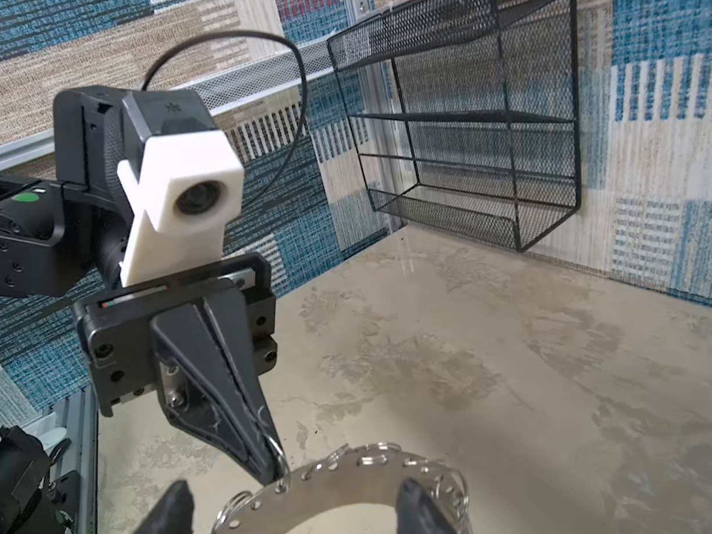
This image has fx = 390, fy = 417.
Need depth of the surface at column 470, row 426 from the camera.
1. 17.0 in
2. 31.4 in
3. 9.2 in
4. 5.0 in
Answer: 1
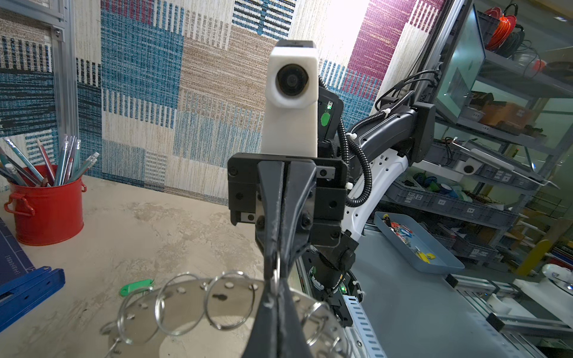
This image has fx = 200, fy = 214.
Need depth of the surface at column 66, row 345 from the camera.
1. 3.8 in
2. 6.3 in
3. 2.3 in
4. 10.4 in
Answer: 4
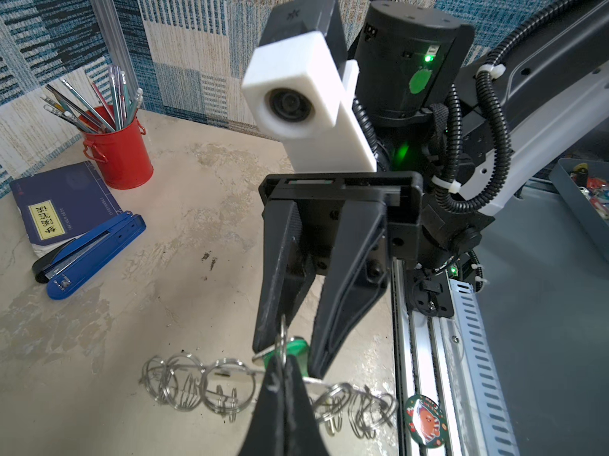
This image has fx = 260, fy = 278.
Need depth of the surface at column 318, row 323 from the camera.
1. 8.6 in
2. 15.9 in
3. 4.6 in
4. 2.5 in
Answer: 3
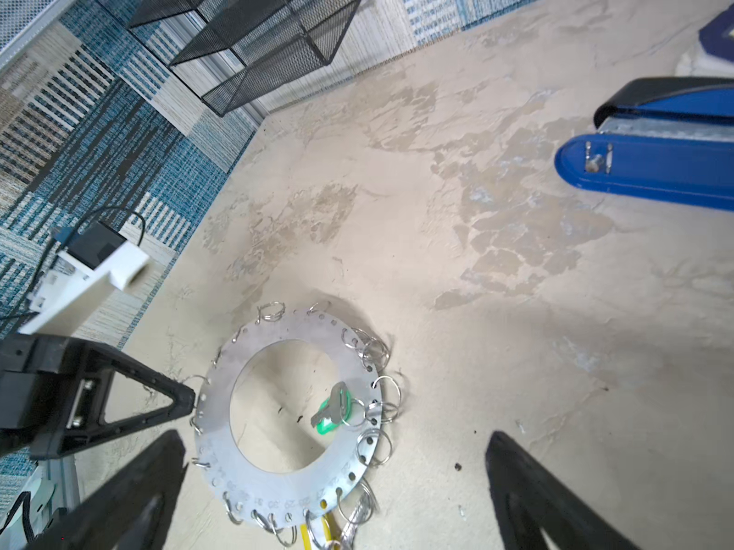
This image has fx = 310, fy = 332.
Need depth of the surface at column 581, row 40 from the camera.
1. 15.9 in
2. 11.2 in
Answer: 2
